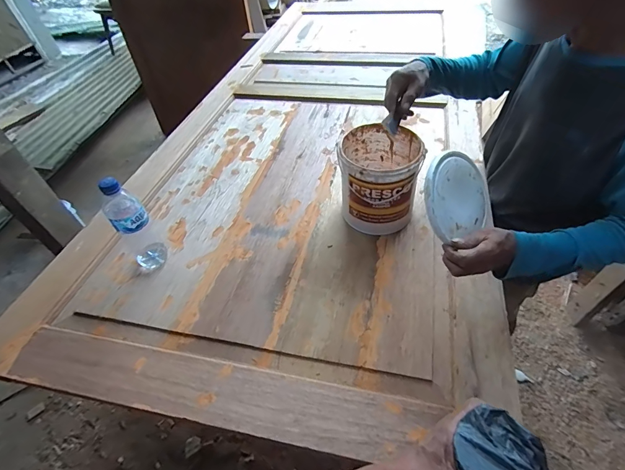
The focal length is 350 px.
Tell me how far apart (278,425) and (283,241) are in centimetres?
38.9

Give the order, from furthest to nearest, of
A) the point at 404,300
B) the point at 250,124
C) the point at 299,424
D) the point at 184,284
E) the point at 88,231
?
the point at 250,124
the point at 88,231
the point at 184,284
the point at 404,300
the point at 299,424

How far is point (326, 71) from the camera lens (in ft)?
4.763

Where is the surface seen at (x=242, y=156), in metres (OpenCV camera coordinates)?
(-0.213, -0.246, 1.078)

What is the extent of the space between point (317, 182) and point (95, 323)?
0.599 metres

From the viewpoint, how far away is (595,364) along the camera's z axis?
1389mm

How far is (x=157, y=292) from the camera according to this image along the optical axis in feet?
2.519

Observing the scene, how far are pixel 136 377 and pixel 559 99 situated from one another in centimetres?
88.7

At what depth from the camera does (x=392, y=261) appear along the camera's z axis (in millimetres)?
772

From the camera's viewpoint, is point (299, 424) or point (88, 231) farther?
point (88, 231)

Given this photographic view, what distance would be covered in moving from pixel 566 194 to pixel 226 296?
0.712 metres

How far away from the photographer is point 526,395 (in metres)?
1.349

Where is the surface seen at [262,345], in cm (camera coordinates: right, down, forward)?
(-9.2, 20.4, 67.6)

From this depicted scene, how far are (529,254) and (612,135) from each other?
22.3 centimetres

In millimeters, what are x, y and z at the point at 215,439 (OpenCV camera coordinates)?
(-343, 728, 1323)

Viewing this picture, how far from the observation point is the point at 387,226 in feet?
2.737

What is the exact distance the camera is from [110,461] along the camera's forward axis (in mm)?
1342

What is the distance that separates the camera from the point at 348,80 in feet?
4.556

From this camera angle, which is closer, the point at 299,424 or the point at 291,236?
the point at 299,424

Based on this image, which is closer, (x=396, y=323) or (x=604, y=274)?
(x=396, y=323)

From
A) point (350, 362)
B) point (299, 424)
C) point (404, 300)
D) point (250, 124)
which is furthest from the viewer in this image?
point (250, 124)

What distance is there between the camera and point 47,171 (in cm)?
232.6

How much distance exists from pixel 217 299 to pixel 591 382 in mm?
1508
